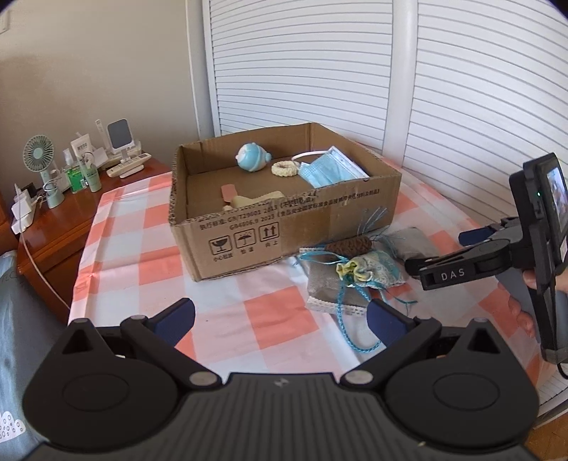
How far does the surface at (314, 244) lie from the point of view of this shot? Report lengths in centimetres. 29.0
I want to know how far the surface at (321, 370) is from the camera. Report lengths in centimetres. 19.3
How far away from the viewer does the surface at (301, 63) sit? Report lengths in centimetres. 57.9
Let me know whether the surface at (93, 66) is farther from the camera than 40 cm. Yes
